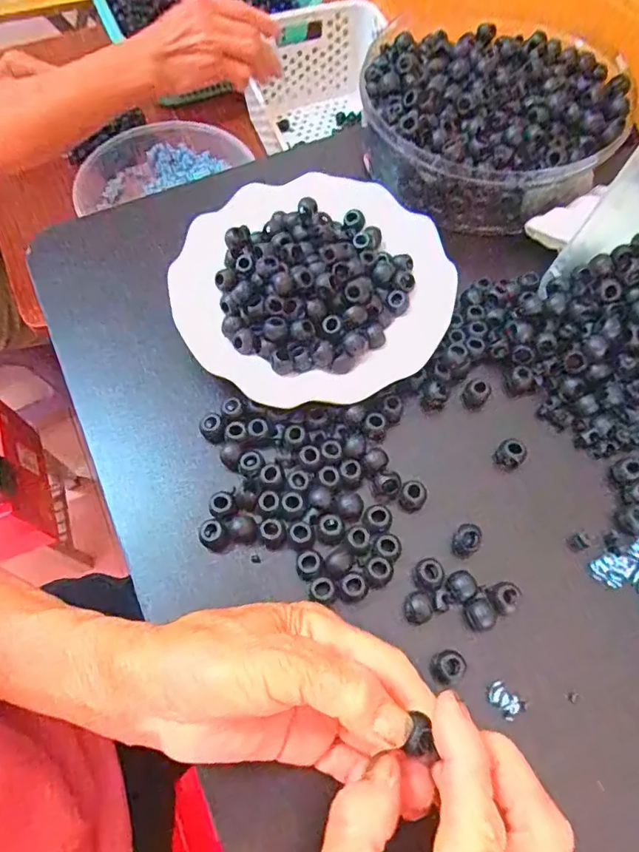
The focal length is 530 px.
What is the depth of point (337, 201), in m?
0.33
